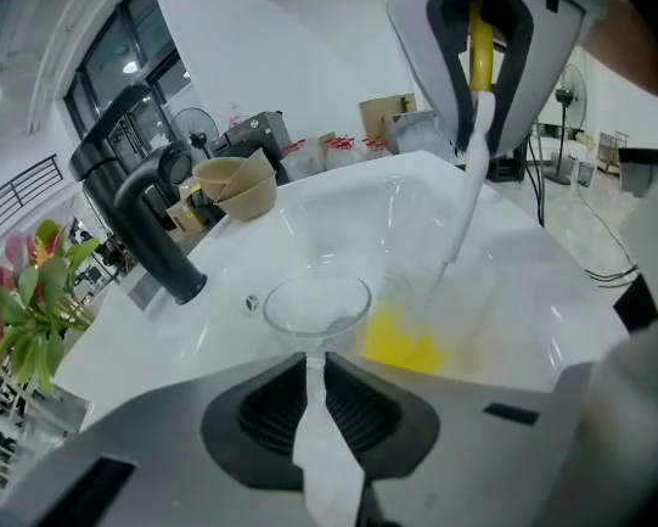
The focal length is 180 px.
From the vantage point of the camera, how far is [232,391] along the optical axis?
5.1 cm

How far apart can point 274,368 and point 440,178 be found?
10.79 inches

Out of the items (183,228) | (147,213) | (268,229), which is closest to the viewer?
(147,213)

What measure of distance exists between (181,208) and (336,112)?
2.170 meters

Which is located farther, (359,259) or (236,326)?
(359,259)

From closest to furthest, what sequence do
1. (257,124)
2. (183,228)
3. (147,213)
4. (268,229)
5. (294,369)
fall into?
1. (294,369)
2. (147,213)
3. (268,229)
4. (257,124)
5. (183,228)

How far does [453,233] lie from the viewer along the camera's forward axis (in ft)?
0.258

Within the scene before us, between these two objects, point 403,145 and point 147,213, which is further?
point 403,145

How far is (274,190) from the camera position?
0.918 ft

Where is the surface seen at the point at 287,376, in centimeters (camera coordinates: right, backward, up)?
(-2.0, -8.3, -5.8)

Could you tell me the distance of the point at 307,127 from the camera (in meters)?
1.751

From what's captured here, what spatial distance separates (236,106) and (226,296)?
2.462 metres

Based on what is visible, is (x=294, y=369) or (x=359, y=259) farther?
(x=359, y=259)

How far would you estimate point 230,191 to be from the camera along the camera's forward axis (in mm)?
227

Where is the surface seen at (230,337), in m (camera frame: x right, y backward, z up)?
(-0.080, -0.132, -0.062)

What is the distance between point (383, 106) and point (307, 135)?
89.2 centimetres

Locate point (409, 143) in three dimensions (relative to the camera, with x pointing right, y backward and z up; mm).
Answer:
(763, -1478, 1112)

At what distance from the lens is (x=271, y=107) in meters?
1.591

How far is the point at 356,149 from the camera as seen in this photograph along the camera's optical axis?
1290 mm

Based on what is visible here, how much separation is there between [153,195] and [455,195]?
4102 mm

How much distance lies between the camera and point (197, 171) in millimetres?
229

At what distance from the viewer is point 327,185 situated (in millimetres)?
309

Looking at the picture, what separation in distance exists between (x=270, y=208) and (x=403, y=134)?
5.791 feet
